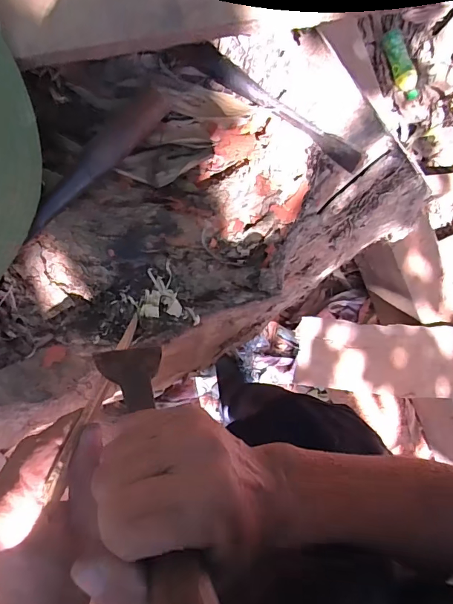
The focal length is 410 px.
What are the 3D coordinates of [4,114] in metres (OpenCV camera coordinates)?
(-0.180, -0.152, 0.335)

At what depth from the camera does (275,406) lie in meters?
1.231

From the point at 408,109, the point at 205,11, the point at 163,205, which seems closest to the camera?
the point at 205,11

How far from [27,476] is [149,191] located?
12.66 inches

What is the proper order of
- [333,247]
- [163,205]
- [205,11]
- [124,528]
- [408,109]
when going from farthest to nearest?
[408,109] → [333,247] → [163,205] → [205,11] → [124,528]

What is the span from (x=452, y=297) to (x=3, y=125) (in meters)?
1.174

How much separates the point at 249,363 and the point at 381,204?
735mm

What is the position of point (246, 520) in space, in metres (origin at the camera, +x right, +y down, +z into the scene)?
(0.009, 0.099, 0.187)

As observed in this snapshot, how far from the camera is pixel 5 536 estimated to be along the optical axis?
21.9 centimetres

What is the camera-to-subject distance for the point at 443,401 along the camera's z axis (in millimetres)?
1113

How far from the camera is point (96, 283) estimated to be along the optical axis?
40.5 cm

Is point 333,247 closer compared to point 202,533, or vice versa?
point 202,533

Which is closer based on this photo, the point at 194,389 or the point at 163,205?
the point at 163,205

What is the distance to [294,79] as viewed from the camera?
0.485 metres

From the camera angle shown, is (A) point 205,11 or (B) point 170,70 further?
(B) point 170,70

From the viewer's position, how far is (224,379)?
1.224 meters

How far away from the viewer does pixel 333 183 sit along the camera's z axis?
501 millimetres

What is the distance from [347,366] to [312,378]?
0.311ft

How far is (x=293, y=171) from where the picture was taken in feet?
1.536

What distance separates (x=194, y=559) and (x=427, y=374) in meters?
1.066

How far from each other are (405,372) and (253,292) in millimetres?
788

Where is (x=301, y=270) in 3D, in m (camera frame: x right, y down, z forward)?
(0.113, -0.048, 0.625)

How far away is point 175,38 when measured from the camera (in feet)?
1.236
